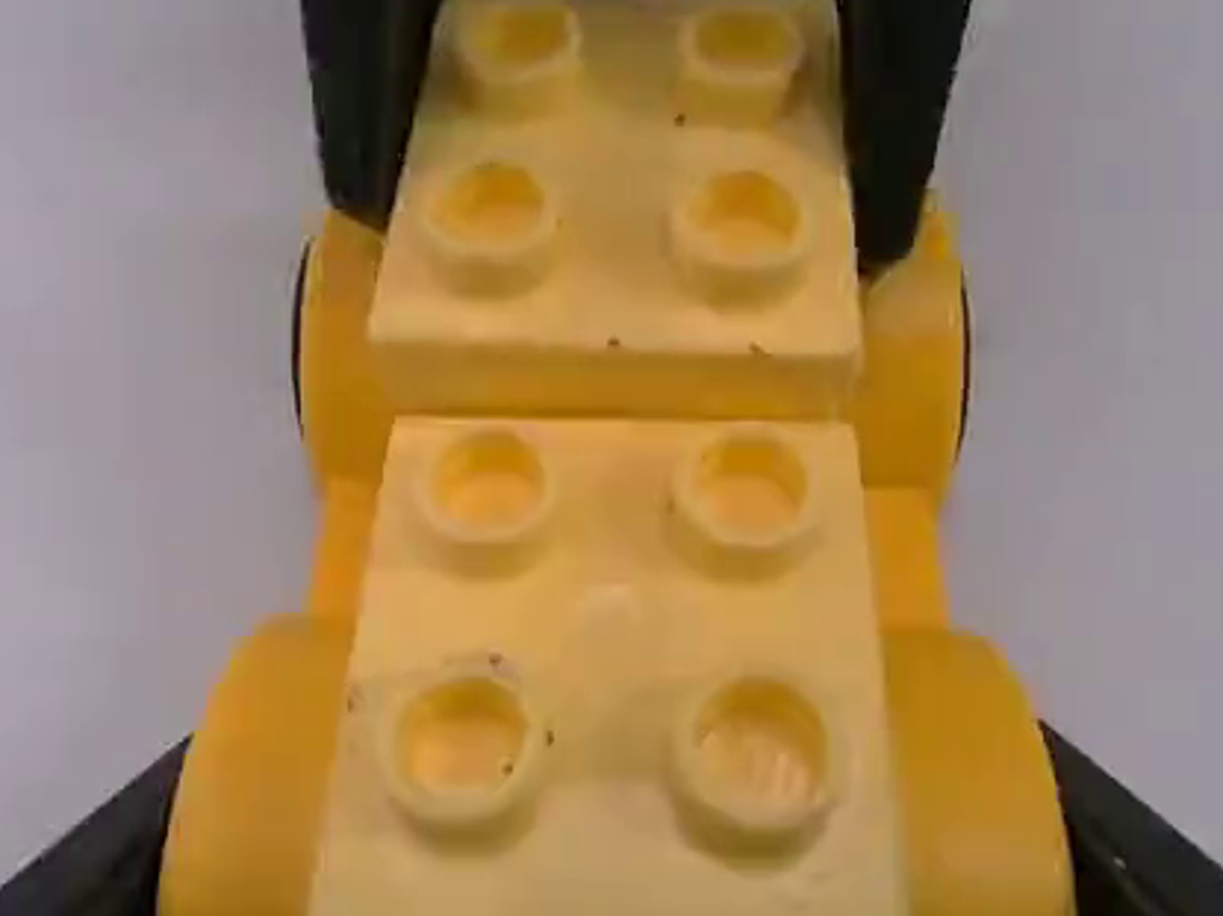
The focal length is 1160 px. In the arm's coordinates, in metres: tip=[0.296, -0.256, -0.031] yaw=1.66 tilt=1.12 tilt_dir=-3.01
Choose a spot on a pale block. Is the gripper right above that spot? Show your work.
Pale block: at (614, 207)
Where the gripper would land: (614, 782)
Error right in the image ~ 0.003 m
Error up in the image ~ 0.025 m
Image right, in the arm's axes = (cos(yaw), sin(yaw)) = (cos(1.66), sin(1.66)) = (-0.089, 0.996)
Image up, in the arm's axes = (-sin(yaw), cos(yaw)) = (-0.996, -0.089)
Move = error right * image right + error up * image up = 0.003 * (-0.089, 0.996) + 0.025 * (-0.996, -0.089) = (-0.025, 0.001) m
Goal = tip + move = (0.296, -0.256) + (-0.025, 0.001) = (0.271, -0.255) m
Length of the move = sqrt((-0.025)**2 + 0.001**2) = 0.025 m
Lined up (within 0.02 m)? 0.025 >= 0.02, so no
